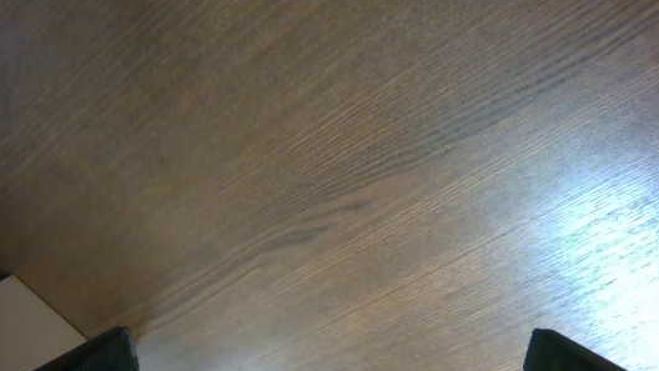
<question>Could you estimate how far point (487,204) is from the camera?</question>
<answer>About 29.5cm.</answer>
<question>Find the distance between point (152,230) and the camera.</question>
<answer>About 33.6cm from the camera.</answer>
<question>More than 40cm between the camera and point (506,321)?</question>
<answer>no</answer>
